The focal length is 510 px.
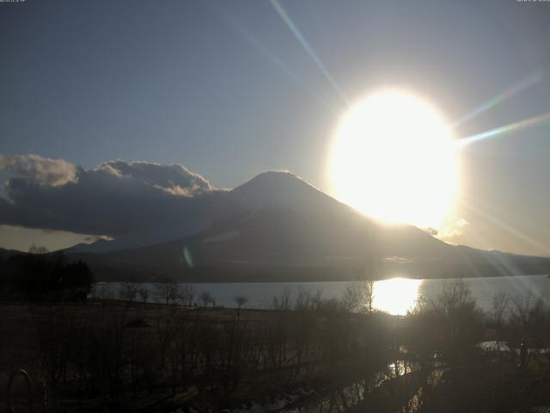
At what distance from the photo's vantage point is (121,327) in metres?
19.5

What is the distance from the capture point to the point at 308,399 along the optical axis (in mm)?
20844

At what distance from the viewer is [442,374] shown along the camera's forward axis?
1304 cm

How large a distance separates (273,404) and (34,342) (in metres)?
10.0

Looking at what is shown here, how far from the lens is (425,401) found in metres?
11.2

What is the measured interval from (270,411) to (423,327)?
11.4m

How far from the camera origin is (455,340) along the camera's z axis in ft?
81.4

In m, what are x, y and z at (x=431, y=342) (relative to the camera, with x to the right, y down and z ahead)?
(6.66, 5.74, 21.83)

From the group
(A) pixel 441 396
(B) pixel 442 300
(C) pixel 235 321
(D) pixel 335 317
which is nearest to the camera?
(A) pixel 441 396

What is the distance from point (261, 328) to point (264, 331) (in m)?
1.28

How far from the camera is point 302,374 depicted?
24.0 meters

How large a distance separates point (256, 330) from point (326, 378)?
5194 mm

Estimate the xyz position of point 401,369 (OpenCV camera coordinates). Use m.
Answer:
(6.10, 7.84, 24.77)

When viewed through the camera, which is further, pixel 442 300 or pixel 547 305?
pixel 547 305

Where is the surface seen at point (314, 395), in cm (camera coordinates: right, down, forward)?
(167, 790, 2153)

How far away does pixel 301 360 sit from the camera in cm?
2747

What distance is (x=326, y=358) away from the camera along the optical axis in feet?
88.7

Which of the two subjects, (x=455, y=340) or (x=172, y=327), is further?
(x=455, y=340)

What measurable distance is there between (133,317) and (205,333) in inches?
971

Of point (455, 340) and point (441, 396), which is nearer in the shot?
point (441, 396)

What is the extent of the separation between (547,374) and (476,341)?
978 cm

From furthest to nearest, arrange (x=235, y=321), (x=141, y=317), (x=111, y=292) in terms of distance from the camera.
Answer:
1. (x=111, y=292)
2. (x=141, y=317)
3. (x=235, y=321)

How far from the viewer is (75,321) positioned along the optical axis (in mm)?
21359
